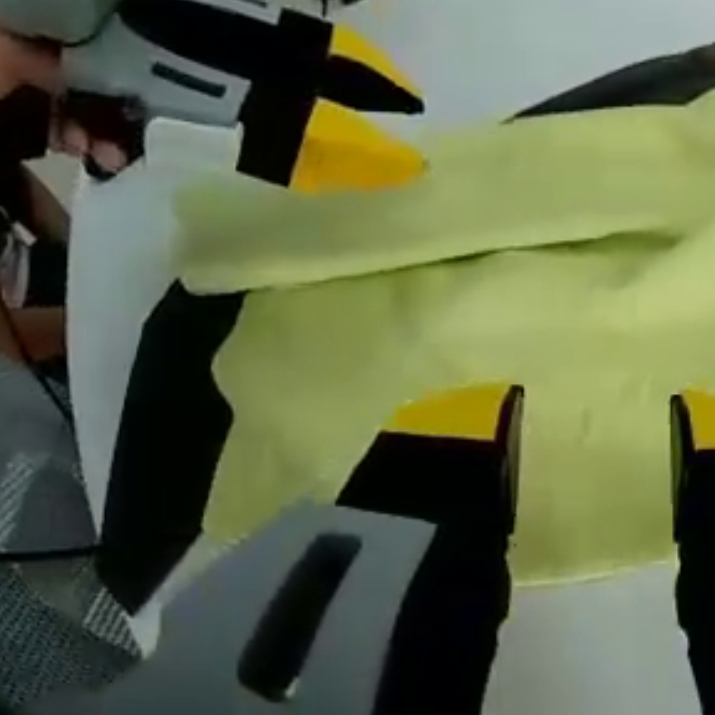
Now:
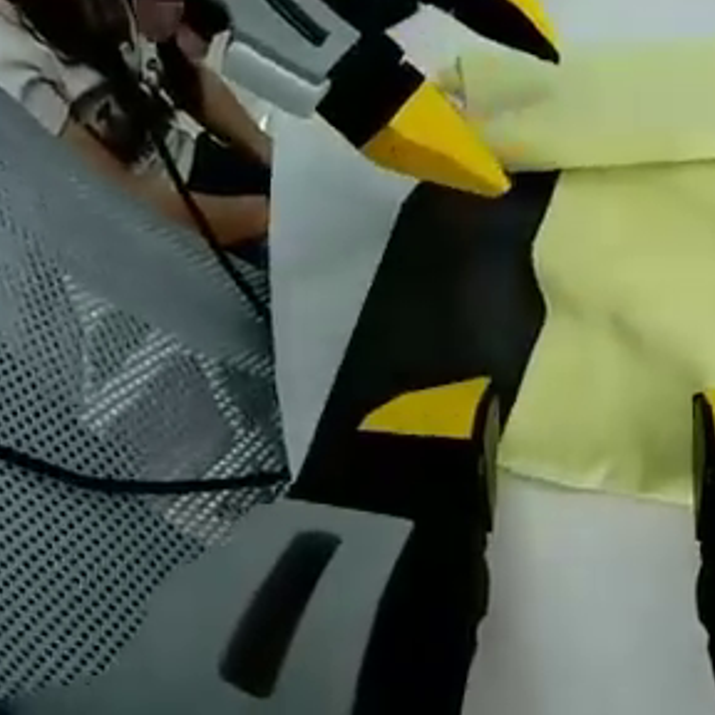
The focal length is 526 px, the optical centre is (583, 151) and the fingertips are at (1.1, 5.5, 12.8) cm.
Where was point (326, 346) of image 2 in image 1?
[103, 450]
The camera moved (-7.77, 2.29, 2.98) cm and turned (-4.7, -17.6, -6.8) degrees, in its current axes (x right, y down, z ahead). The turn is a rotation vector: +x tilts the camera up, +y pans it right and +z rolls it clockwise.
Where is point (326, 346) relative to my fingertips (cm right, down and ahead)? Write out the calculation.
Match in image 1: (103, 450)
Lens distortion: too large to triangulate
Depth ≈ 16.2 cm
Right of the camera ≈ -9.2 cm
Down from the camera ≈ 7.0 cm
From the fingertips = (right, down, depth) - fingertips = (-9.2, 7.0, 16.2) - (1.1, 5.5, 12.8) = (-10.3, 1.5, 3.4) cm
Between the fingers? no
